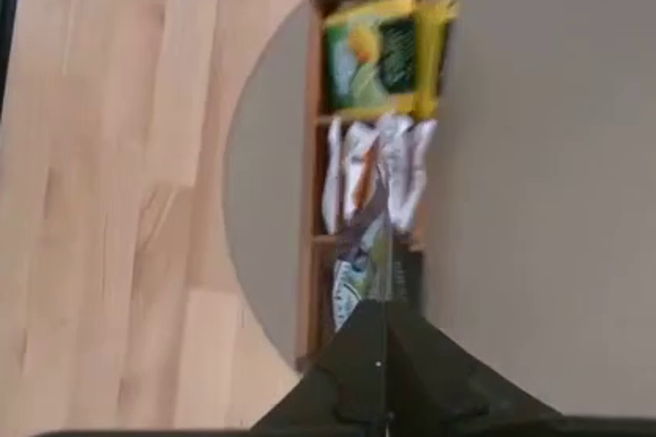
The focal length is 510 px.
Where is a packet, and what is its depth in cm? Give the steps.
Pixel: (371, 29)
Opposite edges: (370, 0), (380, 112)
Size in the image = sqrt((380 - 370)^2 + (112 - 0)^2) = 112 px
Real size ≈ 6.7 cm
Distance = focal length * real size / size in the image = 510 * 6.7 / 112 = 30.5 cm
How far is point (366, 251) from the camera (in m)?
0.299
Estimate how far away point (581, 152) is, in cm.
34.0
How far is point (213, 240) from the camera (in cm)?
39.3
